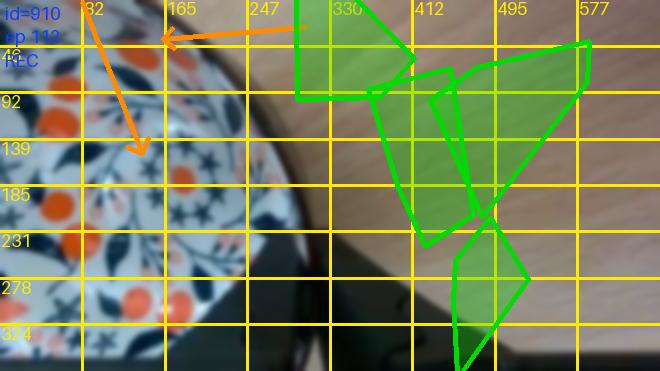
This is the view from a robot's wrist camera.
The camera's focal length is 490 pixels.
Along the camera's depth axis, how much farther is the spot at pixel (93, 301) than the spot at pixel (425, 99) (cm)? About 2.0 centimetres
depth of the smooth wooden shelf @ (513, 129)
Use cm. About 12.7 centimetres
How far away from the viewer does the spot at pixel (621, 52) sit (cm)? About 11.5 centimetres
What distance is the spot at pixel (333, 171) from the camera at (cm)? About 14.7 centimetres
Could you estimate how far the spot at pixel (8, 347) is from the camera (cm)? About 13.8 centimetres
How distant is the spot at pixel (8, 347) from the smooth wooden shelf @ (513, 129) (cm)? About 15.5 centimetres
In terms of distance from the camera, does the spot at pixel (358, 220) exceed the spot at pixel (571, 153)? Yes
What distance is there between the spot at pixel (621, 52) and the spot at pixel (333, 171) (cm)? About 7.4 centimetres
